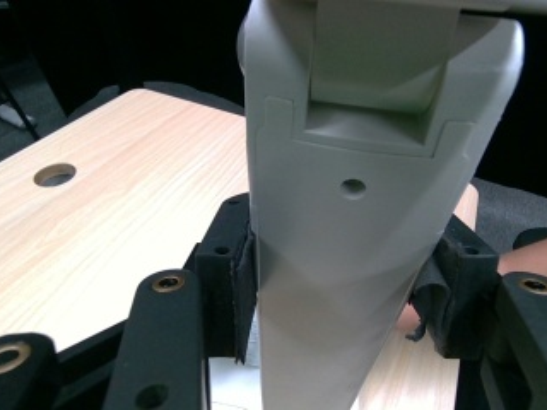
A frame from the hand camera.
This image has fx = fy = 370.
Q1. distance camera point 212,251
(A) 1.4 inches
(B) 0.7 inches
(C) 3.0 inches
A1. (C)

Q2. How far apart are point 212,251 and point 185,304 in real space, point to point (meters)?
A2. 0.015 meters

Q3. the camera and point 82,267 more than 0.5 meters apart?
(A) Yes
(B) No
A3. (B)

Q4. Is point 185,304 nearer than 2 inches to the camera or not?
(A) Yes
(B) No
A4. (B)

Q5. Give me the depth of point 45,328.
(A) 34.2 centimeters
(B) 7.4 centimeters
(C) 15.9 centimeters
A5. (A)

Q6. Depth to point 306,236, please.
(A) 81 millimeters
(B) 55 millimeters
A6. (A)

